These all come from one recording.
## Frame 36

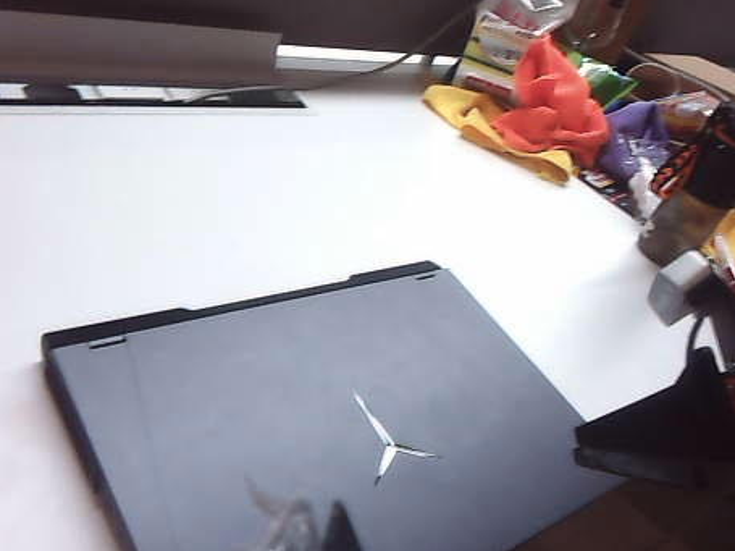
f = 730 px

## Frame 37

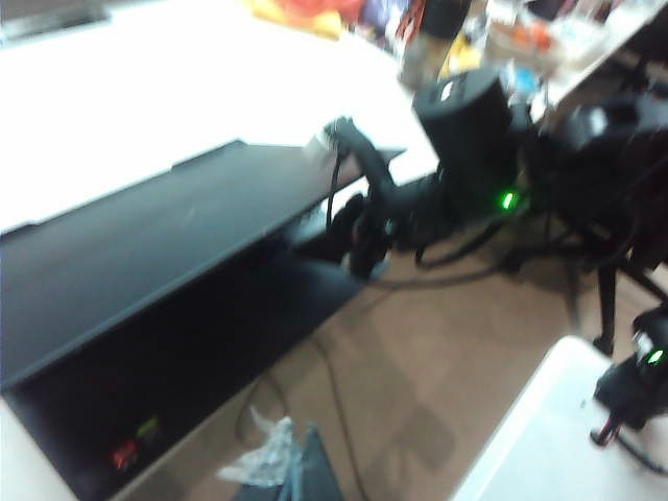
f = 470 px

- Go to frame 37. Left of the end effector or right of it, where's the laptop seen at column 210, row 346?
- Left.
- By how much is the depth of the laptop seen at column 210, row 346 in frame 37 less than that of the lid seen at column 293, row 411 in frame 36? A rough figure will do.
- 8 centimetres.
